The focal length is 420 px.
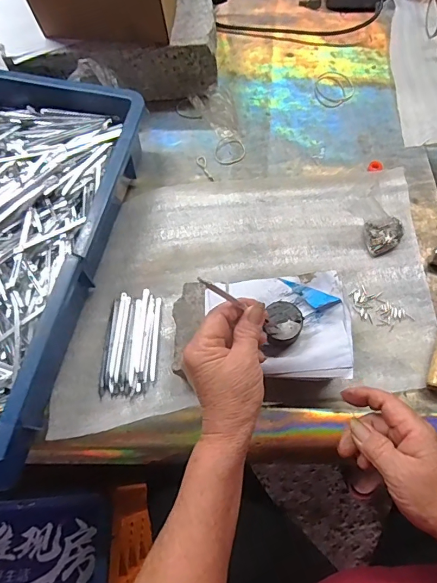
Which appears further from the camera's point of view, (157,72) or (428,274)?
(157,72)

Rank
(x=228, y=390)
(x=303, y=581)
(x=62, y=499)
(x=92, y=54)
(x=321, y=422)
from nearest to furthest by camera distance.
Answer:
(x=228, y=390) → (x=321, y=422) → (x=303, y=581) → (x=92, y=54) → (x=62, y=499)

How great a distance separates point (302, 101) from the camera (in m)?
0.557

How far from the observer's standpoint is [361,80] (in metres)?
0.565

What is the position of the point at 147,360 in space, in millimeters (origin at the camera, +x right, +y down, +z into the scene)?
(-68, 69, 431)

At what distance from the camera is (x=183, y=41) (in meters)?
0.504

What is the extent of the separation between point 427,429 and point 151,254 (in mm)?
315

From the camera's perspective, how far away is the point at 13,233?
1.516 ft

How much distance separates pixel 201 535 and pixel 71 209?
339 mm

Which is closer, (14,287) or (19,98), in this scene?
(14,287)

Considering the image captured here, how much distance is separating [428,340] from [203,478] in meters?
0.272

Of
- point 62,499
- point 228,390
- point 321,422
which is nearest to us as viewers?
point 228,390

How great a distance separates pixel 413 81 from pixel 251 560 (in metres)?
0.629

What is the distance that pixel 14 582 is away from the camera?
0.597 meters

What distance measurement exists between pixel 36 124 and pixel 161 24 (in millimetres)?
180

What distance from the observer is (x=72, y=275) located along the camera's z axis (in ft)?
1.320

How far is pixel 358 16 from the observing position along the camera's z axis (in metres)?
0.614

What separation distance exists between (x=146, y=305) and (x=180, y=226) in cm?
9.5

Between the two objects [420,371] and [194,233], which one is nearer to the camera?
[420,371]

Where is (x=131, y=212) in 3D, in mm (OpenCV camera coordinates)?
(-96, -89, 493)

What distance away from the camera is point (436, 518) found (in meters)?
0.281

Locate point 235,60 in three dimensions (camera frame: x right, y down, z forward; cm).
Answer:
(2.6, -32.4, 59.7)

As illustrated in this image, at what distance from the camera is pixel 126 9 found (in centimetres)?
47.5
